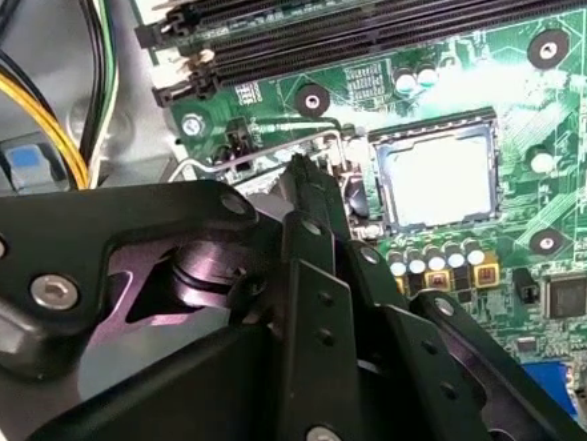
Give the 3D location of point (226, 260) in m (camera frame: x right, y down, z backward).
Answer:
(-0.014, 0.009, -0.113)

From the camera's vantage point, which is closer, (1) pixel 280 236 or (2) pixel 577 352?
(1) pixel 280 236

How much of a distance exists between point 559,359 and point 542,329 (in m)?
0.02

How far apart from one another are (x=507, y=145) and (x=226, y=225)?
12.1cm

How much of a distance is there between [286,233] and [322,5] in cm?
8.3

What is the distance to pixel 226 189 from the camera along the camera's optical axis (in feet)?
0.39

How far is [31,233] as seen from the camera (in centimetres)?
7.7

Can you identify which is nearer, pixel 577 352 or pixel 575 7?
pixel 575 7

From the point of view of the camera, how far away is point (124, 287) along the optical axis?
0.320 ft

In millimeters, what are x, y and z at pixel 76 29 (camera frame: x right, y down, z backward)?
(-77, -67, -182)

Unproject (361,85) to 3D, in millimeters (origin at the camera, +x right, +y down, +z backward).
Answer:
(23, -45, -178)

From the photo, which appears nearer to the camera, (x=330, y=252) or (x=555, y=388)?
(x=330, y=252)

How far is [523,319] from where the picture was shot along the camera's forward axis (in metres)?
0.23

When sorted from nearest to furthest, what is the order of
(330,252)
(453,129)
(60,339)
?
(60,339), (330,252), (453,129)

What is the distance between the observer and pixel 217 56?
16.9cm

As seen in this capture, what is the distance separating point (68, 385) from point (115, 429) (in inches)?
0.61

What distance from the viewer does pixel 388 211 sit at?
19.9cm

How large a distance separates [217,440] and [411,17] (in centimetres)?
13.8

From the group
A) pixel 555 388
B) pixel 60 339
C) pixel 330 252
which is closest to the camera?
pixel 60 339

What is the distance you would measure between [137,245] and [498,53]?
13.3 centimetres

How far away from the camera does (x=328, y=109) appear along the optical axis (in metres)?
0.18

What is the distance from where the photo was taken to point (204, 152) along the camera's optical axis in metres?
0.20

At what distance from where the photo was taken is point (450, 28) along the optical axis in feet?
0.53
